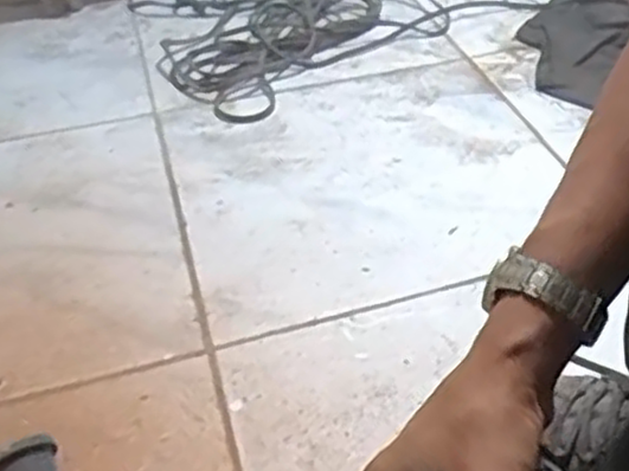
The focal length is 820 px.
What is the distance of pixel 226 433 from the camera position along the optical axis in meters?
0.634

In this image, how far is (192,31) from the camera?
1089mm

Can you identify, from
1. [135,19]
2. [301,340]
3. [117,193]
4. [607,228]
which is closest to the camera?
[607,228]

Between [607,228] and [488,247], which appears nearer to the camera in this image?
[607,228]

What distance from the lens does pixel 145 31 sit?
1.105 metres

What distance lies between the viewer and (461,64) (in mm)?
1037

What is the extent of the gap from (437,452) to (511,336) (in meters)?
0.065

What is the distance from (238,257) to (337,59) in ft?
1.221

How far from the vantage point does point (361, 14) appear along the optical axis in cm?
111.7

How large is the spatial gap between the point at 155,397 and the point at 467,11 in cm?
72.4

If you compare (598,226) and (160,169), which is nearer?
(598,226)

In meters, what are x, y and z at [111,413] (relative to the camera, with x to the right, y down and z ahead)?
(-0.151, 0.134, 0.655)

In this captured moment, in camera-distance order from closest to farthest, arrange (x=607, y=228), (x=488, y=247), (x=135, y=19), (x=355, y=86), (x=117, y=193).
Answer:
(x=607, y=228)
(x=488, y=247)
(x=117, y=193)
(x=355, y=86)
(x=135, y=19)

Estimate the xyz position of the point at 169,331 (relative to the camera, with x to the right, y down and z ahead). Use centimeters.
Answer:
(-11.8, 8.0, 70.8)

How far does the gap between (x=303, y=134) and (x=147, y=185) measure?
177 mm

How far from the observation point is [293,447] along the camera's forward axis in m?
0.616

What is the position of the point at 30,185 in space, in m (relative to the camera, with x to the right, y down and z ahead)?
(-0.286, -0.052, 0.877)

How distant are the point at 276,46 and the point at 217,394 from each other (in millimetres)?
527

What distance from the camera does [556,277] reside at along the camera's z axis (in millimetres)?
396

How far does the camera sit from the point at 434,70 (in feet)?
3.343

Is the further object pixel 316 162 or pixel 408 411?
pixel 316 162

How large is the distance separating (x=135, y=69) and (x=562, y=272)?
2.493ft

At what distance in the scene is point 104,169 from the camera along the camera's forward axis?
2.947 feet
